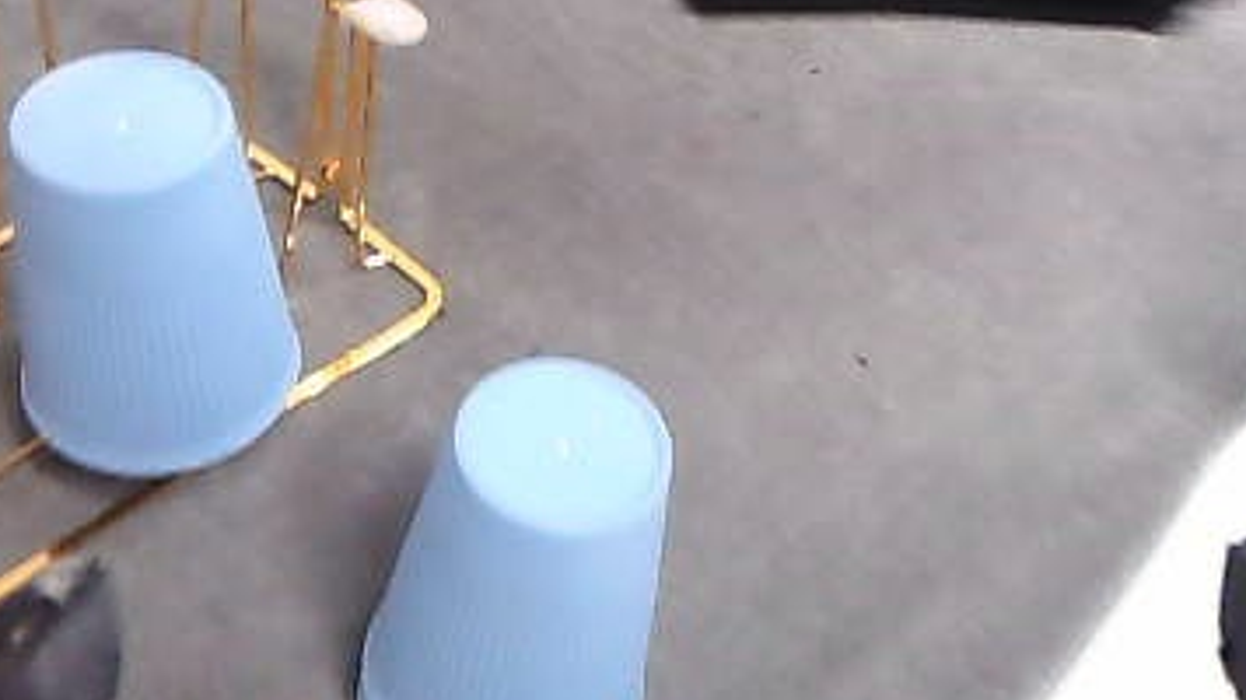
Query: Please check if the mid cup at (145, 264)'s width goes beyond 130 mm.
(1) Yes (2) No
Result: (2)
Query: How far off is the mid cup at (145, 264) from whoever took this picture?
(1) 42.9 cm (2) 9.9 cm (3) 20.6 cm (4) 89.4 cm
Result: (1)
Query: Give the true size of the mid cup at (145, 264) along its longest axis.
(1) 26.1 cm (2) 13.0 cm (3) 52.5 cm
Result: (2)
